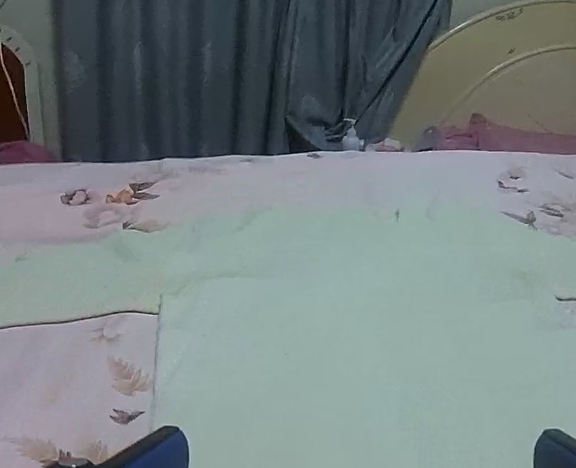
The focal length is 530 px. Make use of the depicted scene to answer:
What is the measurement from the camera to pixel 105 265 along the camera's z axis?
20.33 inches

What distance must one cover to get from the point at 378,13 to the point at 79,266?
5.105ft

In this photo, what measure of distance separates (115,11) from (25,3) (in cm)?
37.3

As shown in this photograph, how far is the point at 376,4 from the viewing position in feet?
5.67

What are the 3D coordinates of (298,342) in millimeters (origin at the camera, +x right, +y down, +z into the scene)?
(8, 86, 417)

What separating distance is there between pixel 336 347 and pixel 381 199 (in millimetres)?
308

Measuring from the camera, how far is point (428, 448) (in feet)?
1.04

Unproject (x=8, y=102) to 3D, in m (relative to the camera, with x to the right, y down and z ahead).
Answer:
(-1.008, -0.494, 1.673)

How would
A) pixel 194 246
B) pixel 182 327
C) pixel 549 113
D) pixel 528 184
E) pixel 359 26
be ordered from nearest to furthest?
pixel 182 327, pixel 194 246, pixel 528 184, pixel 359 26, pixel 549 113

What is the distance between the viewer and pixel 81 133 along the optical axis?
1.76 metres

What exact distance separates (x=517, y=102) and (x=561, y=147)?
24.9 centimetres

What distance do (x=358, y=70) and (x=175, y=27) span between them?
652mm

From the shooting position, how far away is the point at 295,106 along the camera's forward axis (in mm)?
1836

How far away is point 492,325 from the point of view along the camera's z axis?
44.2 centimetres

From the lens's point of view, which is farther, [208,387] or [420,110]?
[420,110]

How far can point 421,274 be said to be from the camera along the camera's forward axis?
1.692 ft

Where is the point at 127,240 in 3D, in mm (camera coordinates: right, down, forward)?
(-175, 4, 562)

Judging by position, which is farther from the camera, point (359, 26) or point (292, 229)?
point (359, 26)

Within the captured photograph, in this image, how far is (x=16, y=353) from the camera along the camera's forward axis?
0.39 meters

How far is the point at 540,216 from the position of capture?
0.67 m

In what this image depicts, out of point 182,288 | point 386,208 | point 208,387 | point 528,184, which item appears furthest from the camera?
point 528,184

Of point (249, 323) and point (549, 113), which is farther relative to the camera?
point (549, 113)

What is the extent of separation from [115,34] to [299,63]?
634 millimetres
